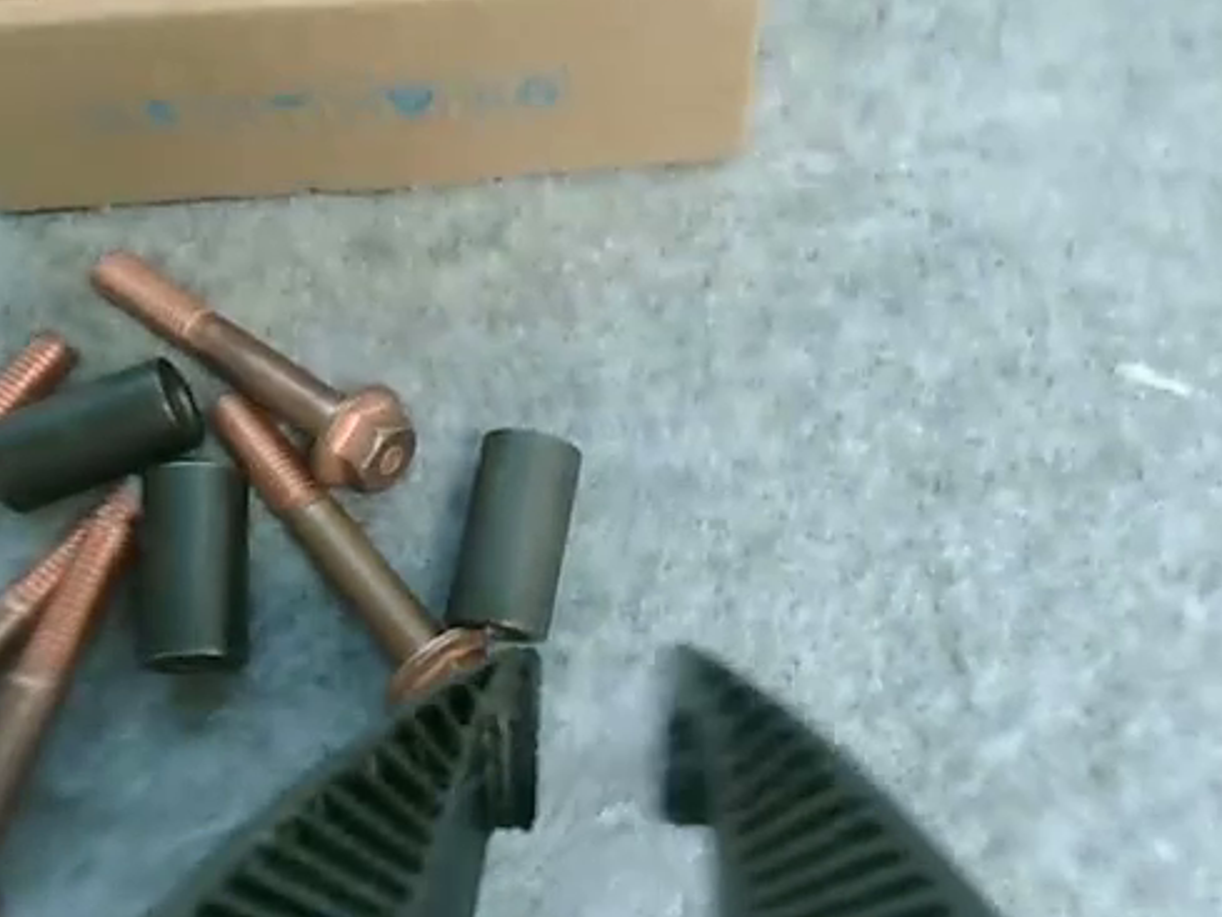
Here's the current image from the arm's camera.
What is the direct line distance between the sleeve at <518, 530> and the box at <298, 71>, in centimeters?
8.5 cm.
